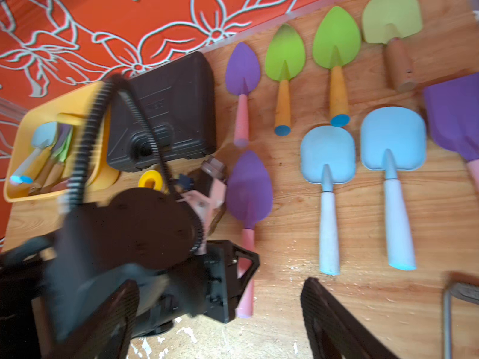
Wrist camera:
Q1. left/right distance from the fingertips to the purple shovel at pixel <249, 188>
A1. 1.9 inches right.

Q2. Is the purple shovel at pixel <249, 188> beyond where the jaws end up after a 16 inches advance along their pointing direction? True or false?
A2. False.

